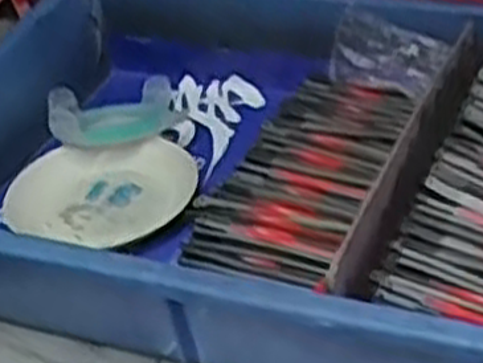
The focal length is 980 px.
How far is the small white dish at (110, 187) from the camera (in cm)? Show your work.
Opposite edges: (2, 204), (198, 186)
Real size ≈ 12.5 cm
Apparent size = √((198 − 2)² + (204 − 186)²) = 197 px
Depth = focal length × real size / apparent size = 980 × 12.5 / 197 = 62.2 cm
